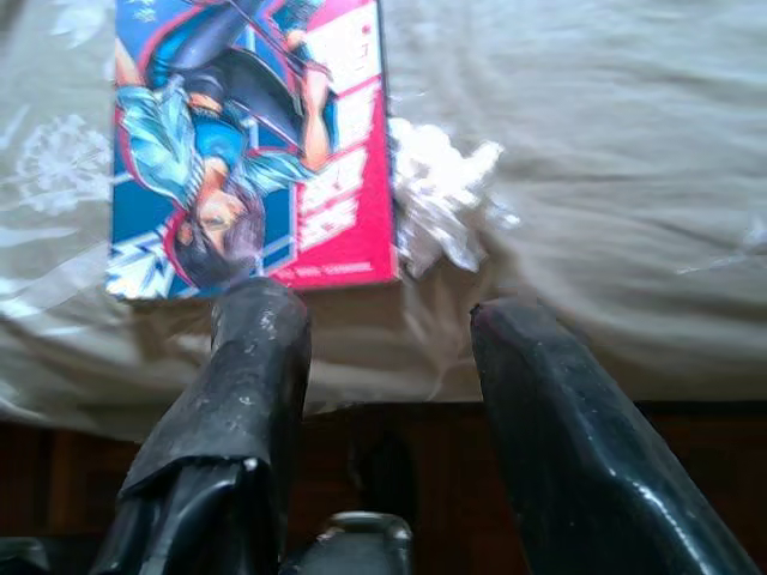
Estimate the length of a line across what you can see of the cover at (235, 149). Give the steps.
Physical size ≈ 13.5 cm
Endpoints: (115, 149), (386, 149)
Size in the image = 386 - 115 = 271 px
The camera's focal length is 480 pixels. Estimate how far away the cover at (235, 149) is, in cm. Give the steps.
Distance from the camera = focal length * physical size / size in the image = 480 * 13.5 / 271 = 23.9 cm
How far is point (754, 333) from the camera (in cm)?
23.5
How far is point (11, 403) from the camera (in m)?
0.265
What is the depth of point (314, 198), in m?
0.233
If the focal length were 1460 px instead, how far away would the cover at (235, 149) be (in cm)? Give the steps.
Distance from the camera = focal length * physical size / size in the image = 1460 * 13.5 / 271 = 72.7 cm
